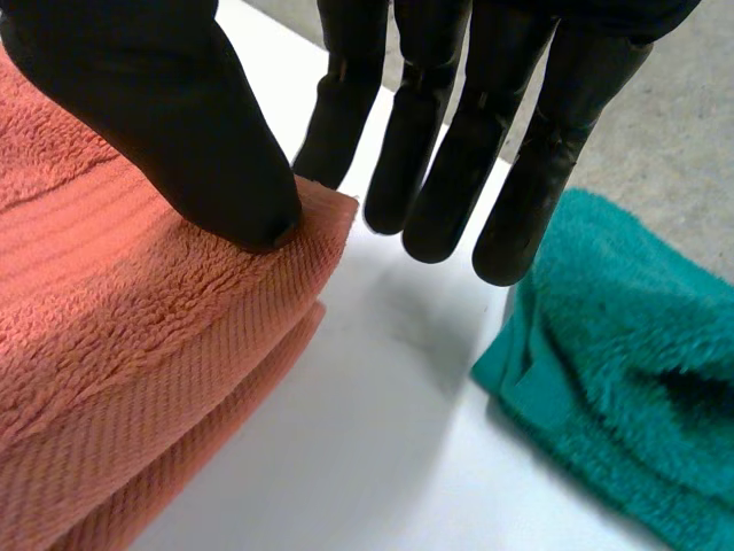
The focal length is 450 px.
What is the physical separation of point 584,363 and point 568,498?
0.155 feet

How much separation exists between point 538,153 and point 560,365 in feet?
0.213

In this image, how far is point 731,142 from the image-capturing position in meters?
0.421

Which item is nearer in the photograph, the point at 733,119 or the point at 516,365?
the point at 516,365

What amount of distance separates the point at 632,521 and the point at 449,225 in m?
0.116

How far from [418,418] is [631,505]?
0.066 meters

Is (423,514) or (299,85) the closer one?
(423,514)

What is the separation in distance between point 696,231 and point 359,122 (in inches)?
18.33

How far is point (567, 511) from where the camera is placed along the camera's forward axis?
0.454 ft

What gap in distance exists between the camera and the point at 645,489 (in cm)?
12.8

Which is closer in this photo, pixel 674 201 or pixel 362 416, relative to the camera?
pixel 362 416

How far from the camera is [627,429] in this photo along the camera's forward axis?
12.4 cm

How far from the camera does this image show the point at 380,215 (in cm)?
14.7

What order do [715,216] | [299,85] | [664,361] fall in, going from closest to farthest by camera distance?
[664,361]
[299,85]
[715,216]

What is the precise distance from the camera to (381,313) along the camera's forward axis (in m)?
0.173

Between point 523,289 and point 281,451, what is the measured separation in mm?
132

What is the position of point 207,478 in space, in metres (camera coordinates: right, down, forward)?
(-0.035, 0.046, 0.101)

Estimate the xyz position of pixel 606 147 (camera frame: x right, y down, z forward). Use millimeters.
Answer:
(249, -127, 460)

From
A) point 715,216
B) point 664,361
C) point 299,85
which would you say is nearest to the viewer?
point 664,361

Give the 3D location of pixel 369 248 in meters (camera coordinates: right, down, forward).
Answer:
(0.003, -0.011, 0.208)

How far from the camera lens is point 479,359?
0.170m

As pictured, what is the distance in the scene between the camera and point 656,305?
12.1 cm

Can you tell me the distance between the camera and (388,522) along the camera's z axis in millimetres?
111
